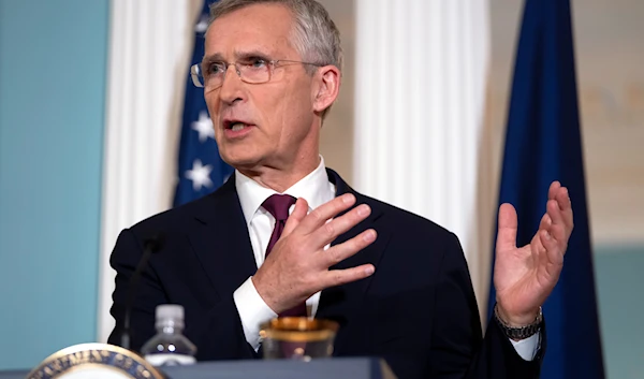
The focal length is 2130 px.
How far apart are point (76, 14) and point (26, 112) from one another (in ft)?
1.78

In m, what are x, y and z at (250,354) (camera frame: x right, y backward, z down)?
(-0.15, -4.48, 0.35)

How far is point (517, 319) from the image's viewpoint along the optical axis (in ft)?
15.4

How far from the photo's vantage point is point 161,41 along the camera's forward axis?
29.2 feet

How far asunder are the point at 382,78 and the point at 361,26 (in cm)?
32

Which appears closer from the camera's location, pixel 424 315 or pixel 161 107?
pixel 424 315

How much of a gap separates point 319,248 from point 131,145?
4353 millimetres

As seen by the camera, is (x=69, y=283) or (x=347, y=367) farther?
(x=69, y=283)

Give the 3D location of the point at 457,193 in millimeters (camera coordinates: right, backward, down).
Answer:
(513, -8023, 16)

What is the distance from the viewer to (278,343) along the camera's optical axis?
129 inches

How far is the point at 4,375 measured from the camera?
314 centimetres

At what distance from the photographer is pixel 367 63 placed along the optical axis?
8.49m

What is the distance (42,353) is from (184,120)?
1.13 metres

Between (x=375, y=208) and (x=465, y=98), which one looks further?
(x=465, y=98)

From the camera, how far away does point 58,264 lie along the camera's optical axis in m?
8.76

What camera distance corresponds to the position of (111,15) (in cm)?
914

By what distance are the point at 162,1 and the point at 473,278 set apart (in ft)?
6.61

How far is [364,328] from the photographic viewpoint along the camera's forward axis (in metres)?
5.15

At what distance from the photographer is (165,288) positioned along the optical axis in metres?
5.18

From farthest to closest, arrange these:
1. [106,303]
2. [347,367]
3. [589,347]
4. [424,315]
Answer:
[106,303], [589,347], [424,315], [347,367]

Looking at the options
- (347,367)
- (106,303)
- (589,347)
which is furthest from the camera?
(106,303)

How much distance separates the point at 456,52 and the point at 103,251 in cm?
162

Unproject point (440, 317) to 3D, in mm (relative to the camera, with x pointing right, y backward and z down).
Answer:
(296, -5297, 318)
